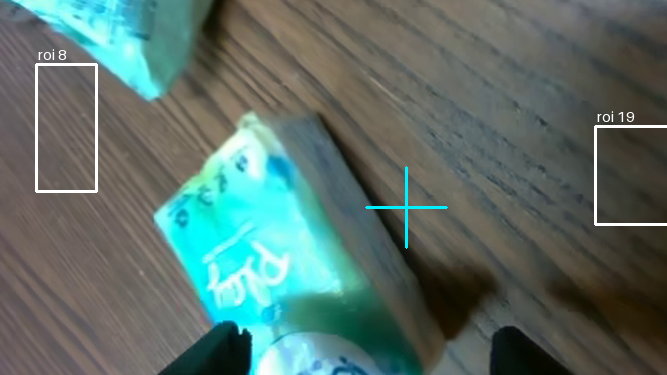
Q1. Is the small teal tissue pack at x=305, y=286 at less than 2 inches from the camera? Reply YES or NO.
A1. NO

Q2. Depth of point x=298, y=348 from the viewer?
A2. 4.2 inches

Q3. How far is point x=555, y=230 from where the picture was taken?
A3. 4.0 inches

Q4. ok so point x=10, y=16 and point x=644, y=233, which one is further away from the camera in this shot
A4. point x=10, y=16

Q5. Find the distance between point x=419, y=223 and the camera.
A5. 4.8 inches

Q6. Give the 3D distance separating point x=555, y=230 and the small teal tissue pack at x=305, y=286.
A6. 2.3 inches

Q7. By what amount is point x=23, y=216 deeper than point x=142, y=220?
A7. 1.8 inches

